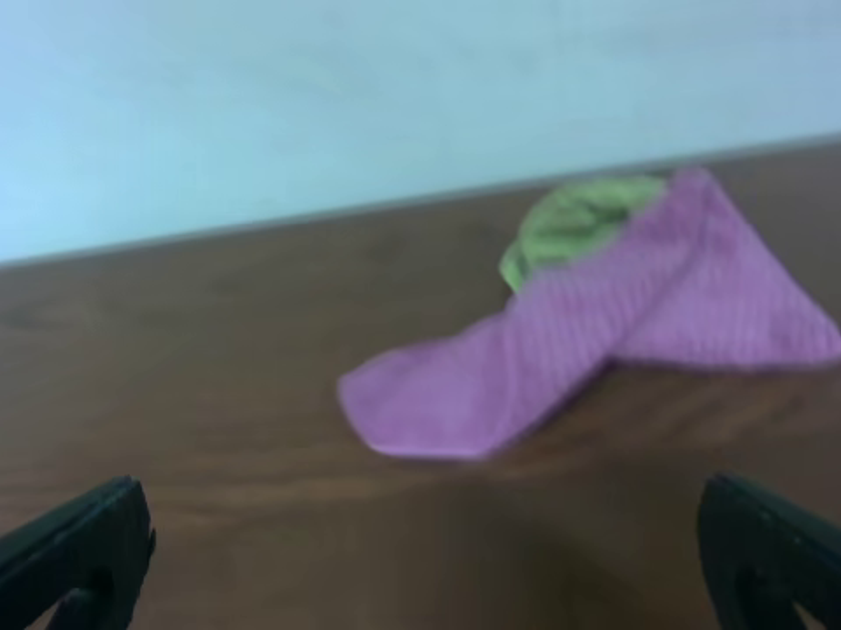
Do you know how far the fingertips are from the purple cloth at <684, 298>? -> 312 mm.
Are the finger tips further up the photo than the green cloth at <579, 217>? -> No.
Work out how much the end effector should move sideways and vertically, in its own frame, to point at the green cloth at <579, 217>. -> Right 112 mm, down 33 mm.
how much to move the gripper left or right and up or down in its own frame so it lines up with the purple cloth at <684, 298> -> Right 166 mm, down 68 mm.
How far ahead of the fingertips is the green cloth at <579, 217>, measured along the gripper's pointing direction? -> 317 mm.
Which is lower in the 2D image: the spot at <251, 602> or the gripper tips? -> The spot at <251, 602>.
